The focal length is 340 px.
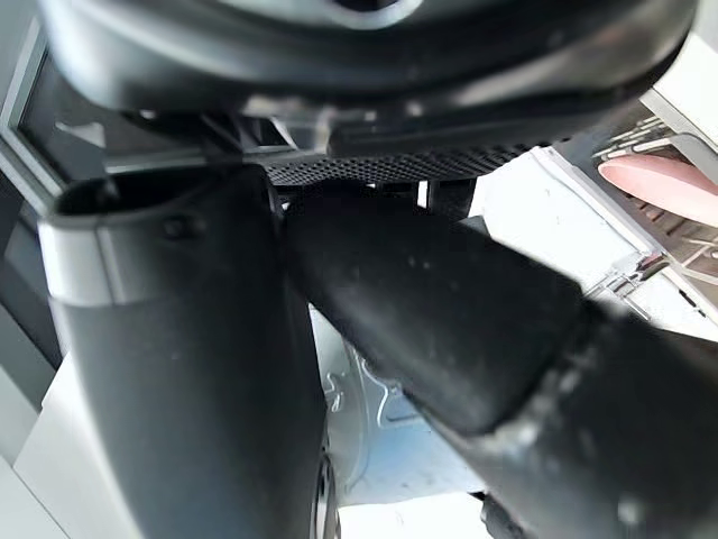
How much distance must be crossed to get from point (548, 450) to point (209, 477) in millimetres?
56

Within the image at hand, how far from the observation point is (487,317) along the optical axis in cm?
6.5

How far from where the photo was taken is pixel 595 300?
6.8cm

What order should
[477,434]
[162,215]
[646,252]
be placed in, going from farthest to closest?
[646,252] → [477,434] → [162,215]

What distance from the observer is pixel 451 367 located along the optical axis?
6.4cm

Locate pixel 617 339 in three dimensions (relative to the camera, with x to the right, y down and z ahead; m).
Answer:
(0.046, 0.012, 0.062)

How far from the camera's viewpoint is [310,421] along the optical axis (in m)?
0.07

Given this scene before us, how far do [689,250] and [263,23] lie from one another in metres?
0.74

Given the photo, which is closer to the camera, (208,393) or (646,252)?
(208,393)

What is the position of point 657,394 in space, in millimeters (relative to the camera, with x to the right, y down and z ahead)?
(35, 14, 41)

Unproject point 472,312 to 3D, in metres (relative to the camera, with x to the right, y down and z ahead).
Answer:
(0.021, 0.007, 0.065)

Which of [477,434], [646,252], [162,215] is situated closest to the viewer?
[162,215]

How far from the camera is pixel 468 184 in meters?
0.12

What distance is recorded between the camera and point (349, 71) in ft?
0.15

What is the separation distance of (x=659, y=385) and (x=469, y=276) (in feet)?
0.09

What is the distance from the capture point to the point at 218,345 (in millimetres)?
50

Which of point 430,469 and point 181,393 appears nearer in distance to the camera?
point 181,393

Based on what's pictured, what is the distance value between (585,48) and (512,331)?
0.05 meters

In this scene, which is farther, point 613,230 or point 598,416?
point 613,230

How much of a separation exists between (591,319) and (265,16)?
7.3cm

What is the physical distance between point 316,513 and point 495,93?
0.10 m

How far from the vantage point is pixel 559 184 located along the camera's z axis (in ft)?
2.37

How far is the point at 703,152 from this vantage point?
0.28 meters
